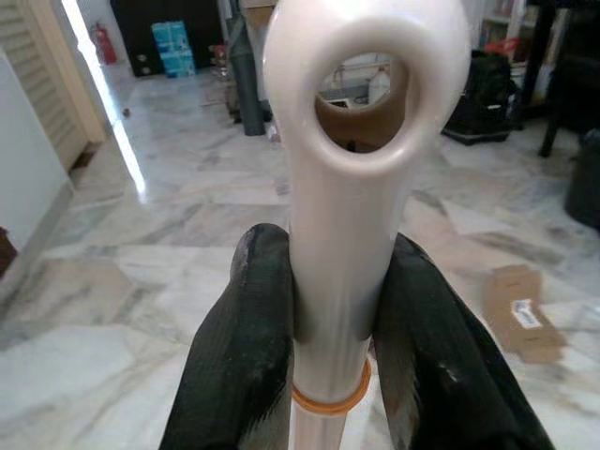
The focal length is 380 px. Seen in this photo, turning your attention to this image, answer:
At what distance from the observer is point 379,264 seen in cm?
7.5

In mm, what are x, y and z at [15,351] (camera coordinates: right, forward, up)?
(-807, 1054, -350)

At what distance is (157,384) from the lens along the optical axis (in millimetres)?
933

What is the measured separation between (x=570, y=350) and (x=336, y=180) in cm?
111.9

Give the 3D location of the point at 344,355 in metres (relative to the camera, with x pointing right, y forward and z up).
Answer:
(0.009, 0.092, -0.032)

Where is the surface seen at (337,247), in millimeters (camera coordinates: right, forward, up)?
(6, 68, -4)

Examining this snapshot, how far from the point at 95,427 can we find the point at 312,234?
40.69 inches

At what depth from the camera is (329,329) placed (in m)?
0.08

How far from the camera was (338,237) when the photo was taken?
2.63 inches

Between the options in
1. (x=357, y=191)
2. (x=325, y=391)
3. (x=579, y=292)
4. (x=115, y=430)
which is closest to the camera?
(x=357, y=191)

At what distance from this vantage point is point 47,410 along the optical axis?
2.960 feet

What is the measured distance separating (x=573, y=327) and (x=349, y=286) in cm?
115.6

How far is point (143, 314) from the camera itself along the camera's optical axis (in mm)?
1127

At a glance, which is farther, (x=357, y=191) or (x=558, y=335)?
(x=558, y=335)

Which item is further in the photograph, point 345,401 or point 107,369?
point 107,369

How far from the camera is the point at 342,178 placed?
60mm

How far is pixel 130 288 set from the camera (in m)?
1.23

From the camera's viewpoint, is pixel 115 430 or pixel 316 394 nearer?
pixel 316 394

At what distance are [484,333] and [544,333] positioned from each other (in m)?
1.09

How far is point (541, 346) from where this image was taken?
3.073 feet

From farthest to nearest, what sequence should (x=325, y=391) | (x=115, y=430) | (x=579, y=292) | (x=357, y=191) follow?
(x=579, y=292) > (x=115, y=430) > (x=325, y=391) > (x=357, y=191)

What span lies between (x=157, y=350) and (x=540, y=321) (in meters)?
1.01
